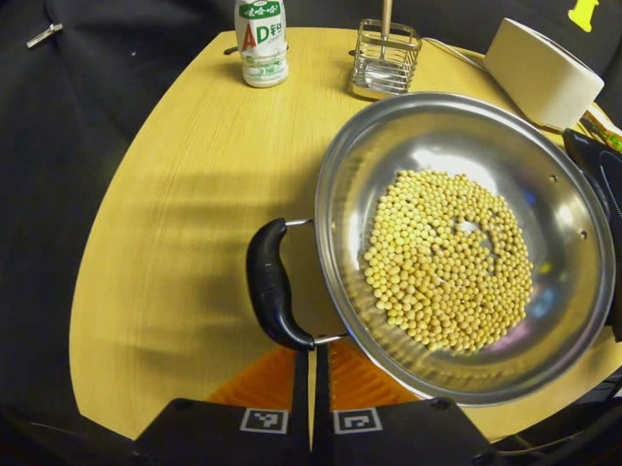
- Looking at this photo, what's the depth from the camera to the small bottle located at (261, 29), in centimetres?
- 21.7 centimetres
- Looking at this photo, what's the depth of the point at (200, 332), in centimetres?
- 17.6 centimetres
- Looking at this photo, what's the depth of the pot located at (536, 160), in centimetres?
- 19.9 centimetres
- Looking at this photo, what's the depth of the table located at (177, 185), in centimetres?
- 23.2 centimetres
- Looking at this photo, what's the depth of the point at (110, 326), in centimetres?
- 16.7 centimetres
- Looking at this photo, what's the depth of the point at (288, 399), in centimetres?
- 8.2 centimetres
